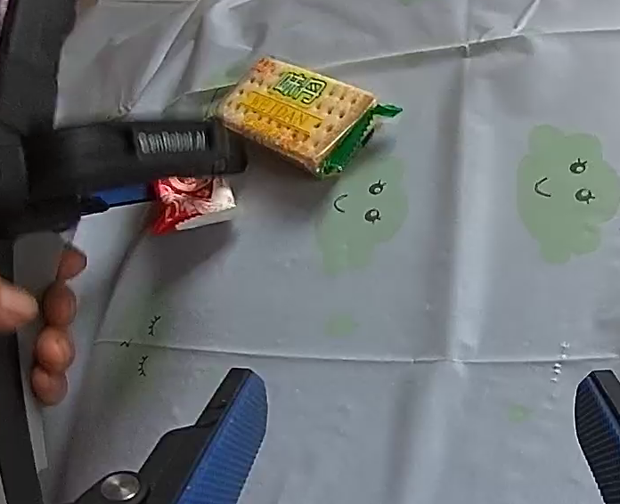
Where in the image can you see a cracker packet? 299,113
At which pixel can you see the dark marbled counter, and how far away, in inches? No dark marbled counter in this image
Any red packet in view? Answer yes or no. Yes
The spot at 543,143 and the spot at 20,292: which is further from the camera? The spot at 543,143
